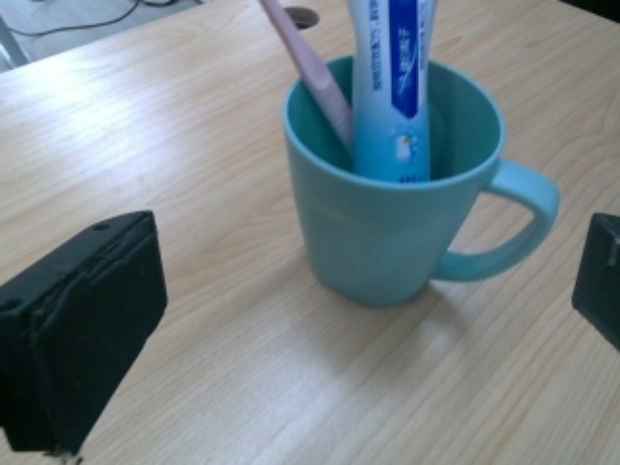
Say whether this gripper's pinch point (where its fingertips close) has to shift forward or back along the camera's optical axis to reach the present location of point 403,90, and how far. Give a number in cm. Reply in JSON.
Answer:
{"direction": "forward", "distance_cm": 4.4}

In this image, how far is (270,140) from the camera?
304 millimetres

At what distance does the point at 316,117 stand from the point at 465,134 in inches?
2.70

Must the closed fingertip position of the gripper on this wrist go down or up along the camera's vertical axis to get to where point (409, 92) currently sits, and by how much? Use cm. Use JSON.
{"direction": "up", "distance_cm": 6.0}

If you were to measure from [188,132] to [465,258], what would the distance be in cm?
21.4

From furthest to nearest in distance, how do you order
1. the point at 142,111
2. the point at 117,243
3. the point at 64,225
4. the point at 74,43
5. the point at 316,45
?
the point at 74,43 > the point at 316,45 > the point at 142,111 > the point at 64,225 > the point at 117,243

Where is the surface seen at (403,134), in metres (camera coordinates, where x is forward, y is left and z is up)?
(0.162, -0.037, 0.038)

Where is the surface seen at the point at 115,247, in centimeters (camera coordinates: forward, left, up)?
(7.9, 3.5, -0.3)

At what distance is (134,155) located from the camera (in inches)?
11.68

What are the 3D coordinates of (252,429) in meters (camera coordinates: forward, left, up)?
(0.189, 0.025, -0.088)

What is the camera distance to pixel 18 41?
4.892 feet

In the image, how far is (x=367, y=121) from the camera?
0.167m

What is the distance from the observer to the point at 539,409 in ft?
0.616

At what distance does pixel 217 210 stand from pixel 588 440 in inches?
9.00

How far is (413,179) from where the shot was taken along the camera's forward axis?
0.565ft

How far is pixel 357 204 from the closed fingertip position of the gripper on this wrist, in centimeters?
4.1

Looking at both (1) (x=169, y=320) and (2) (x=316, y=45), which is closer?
(1) (x=169, y=320)

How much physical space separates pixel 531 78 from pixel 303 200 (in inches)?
11.55

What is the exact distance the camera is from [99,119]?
321 mm

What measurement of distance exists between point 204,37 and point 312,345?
1.029ft

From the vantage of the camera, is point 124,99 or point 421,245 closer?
point 421,245

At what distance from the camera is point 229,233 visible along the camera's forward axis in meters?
0.254

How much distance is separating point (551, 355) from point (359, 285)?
10.4cm

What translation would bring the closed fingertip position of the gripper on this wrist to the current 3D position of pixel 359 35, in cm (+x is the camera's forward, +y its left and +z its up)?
(4.4, 0.0, 8.0)

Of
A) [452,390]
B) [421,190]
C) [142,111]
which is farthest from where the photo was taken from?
[142,111]

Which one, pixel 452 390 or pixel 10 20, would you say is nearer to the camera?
pixel 452 390

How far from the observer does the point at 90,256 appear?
0.073 metres
